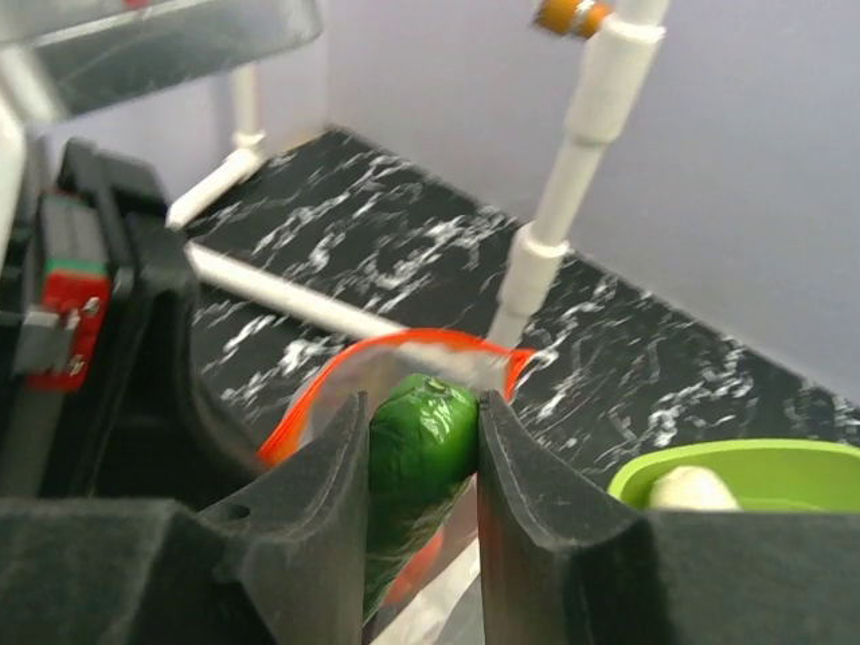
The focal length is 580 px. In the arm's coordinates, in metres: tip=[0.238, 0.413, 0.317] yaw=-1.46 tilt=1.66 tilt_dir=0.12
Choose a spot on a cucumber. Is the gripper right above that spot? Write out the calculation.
Cucumber: pixel (426, 419)
Spot straight below the gripper: (426, 403)
Error right in the picture ≈ -0.002 m
Error up in the picture ≈ -0.015 m
Picture right, in the arm's axes = (cos(yaw), sin(yaw)) = (cos(-1.46), sin(-1.46)) = (0.111, -0.994)
Picture up, in the arm's axes = (-sin(yaw), cos(yaw)) = (0.994, 0.111)
Move = error right × picture right + error up × picture up = -0.002 × (0.111, -0.994) + (-0.015) × (0.994, 0.111) = (-0.015, 0.000) m
Target = tip + move = (0.238, 0.413) + (-0.015, 0.000) = (0.223, 0.413) m
Distance to move = √((-0.015)² + 0.000²) = 0.015 m
Lined up (within 0.02 m)? 0.015 < 0.02, so yes
